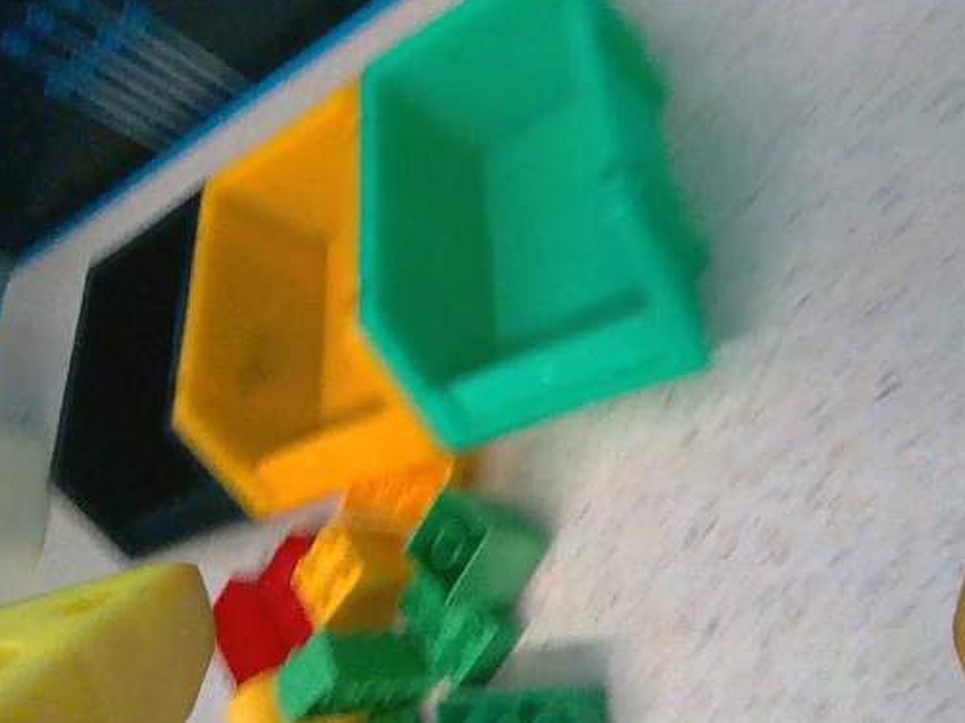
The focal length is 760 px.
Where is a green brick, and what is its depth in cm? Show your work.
Pixel: (346, 673)
Opposite edges: (277, 682), (423, 660)
Size in the image = √((423 - 277)² + (682 - 660)²) = 148 px
Actual size ≈ 5.5 cm
Depth = focal length × actual size / size in the image = 760 × 5.5 / 148 = 28.2 cm
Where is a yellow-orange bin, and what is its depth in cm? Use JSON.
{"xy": [287, 404], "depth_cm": 39.0}
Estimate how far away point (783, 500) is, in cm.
26.1
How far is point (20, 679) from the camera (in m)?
0.064
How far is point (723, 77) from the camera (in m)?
0.334
